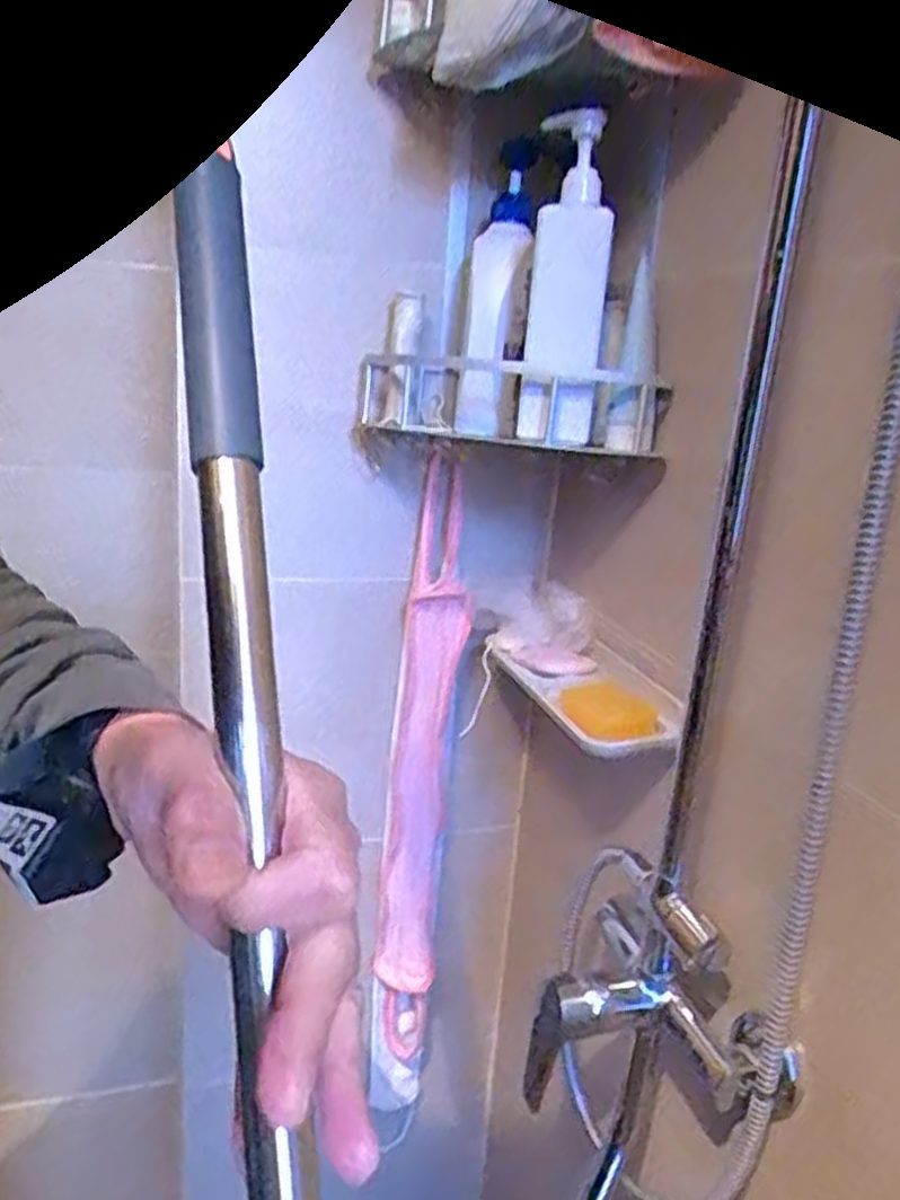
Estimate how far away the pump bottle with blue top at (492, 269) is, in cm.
77.1
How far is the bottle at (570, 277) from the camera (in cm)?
70.7
